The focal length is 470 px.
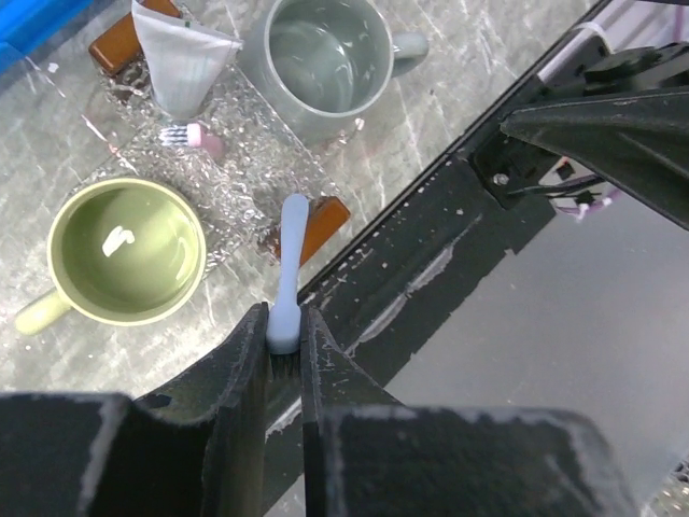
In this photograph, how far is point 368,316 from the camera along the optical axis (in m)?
0.431

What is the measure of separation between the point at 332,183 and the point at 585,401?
38.8 cm

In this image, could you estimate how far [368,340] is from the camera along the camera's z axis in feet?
1.415

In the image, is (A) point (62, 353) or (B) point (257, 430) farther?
(A) point (62, 353)

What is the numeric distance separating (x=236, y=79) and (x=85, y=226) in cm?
15.0

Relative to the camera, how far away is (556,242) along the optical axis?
1.651 ft

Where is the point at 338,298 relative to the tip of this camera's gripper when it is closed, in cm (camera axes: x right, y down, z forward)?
(1.2, 1.8, 27.2)

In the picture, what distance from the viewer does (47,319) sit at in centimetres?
26.4

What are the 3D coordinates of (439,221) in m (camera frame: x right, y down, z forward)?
(0.090, -0.035, 0.451)

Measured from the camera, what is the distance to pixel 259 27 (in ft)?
1.002

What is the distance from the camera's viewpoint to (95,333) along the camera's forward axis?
34.8 cm

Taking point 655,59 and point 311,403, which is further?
point 655,59

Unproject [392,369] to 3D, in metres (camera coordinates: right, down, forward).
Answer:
(0.044, 0.105, 0.443)

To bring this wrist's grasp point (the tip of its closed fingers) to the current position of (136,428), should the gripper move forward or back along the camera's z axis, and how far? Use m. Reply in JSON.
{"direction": "back", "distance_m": 0.110}

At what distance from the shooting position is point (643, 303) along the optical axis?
22.09 inches

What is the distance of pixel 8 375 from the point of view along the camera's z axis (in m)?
0.327

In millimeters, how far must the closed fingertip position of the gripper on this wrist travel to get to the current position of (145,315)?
173

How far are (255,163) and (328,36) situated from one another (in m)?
0.127

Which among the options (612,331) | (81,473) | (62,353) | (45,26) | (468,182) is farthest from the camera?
(612,331)

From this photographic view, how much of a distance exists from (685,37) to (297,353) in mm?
641

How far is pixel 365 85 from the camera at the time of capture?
0.353m

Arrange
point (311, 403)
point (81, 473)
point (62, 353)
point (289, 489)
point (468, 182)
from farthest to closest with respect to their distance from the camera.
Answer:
point (468, 182)
point (289, 489)
point (62, 353)
point (311, 403)
point (81, 473)

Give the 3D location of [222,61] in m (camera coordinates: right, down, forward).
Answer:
(-0.062, -0.099, 0.229)

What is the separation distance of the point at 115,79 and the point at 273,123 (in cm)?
10.4

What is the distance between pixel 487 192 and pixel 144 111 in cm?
32.0

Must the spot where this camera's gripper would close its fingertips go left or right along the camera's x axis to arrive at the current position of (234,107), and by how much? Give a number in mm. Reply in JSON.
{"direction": "left", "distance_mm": 57}
